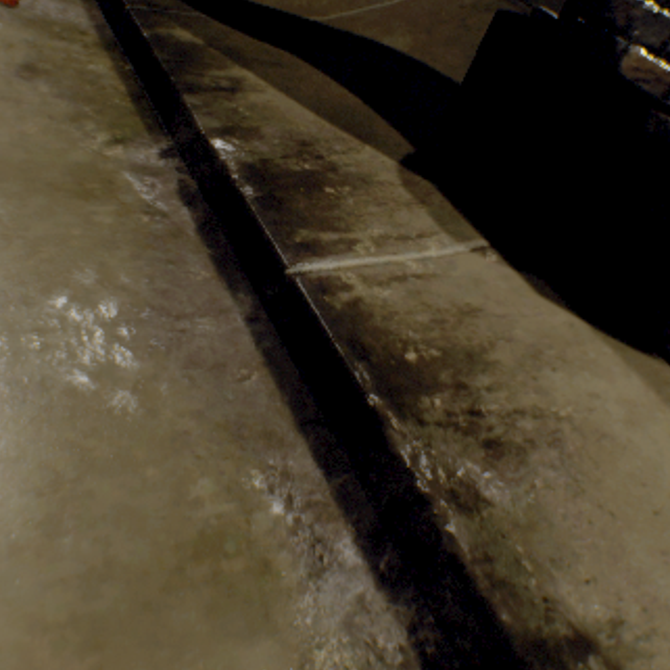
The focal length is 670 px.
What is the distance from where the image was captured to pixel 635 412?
1.27 meters

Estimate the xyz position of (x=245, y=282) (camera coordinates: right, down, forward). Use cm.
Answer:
(-19, -12, 140)

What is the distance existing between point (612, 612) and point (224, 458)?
0.58 metres

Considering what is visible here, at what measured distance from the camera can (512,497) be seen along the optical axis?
106cm

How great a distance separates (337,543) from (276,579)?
112mm

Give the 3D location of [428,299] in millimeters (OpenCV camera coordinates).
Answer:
(186, -79, 1342)

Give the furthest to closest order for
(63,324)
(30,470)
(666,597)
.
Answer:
(63,324) > (666,597) > (30,470)

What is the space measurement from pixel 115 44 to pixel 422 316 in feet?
4.66

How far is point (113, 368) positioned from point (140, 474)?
0.20 metres

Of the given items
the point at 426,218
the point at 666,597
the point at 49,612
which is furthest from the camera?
the point at 426,218

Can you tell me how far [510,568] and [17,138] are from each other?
4.32ft

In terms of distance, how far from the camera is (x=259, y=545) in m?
1.01

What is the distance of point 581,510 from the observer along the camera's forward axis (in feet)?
3.58

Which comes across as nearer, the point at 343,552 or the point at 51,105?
the point at 343,552

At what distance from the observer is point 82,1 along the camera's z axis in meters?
2.15

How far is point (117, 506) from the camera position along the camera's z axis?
0.97 meters

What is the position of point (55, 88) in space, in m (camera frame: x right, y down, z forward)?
(-0.75, -0.66, 1.68)

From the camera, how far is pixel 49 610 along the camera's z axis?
0.86 m

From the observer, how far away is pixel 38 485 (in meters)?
0.95

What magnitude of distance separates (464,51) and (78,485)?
183 cm

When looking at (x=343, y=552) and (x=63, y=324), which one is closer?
(x=343, y=552)

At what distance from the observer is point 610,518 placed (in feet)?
3.60

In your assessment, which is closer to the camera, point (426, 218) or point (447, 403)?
point (447, 403)
